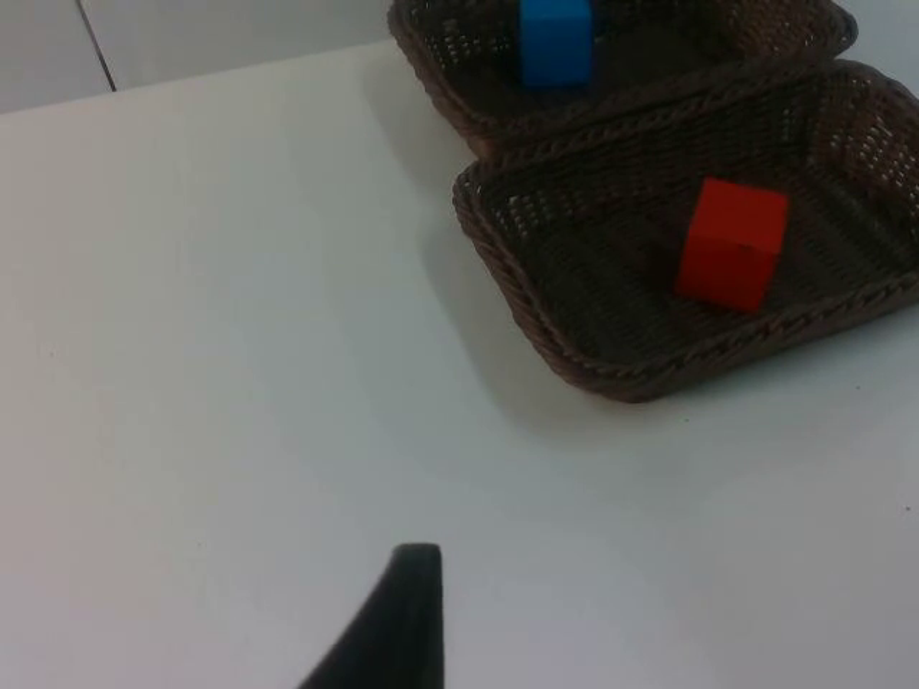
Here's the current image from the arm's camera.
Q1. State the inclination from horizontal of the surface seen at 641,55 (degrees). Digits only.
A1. 0

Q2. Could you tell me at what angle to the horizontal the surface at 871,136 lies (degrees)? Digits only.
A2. 73

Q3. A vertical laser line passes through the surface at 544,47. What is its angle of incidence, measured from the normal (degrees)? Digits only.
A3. 84

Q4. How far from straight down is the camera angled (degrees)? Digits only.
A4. 41

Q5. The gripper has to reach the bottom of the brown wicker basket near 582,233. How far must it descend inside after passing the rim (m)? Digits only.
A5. 0.052

